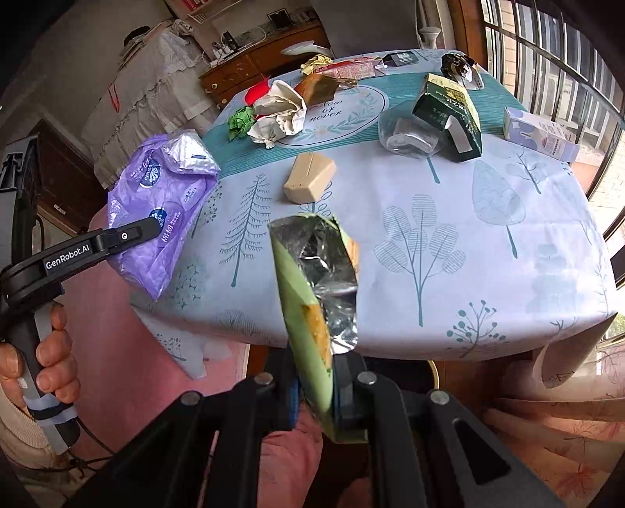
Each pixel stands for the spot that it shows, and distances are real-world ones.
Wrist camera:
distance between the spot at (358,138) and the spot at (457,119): 13.1 cm
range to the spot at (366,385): 7.3 cm
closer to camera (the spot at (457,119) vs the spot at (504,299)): the spot at (504,299)
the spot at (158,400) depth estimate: 39.2 cm
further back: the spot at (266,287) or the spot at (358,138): the spot at (358,138)
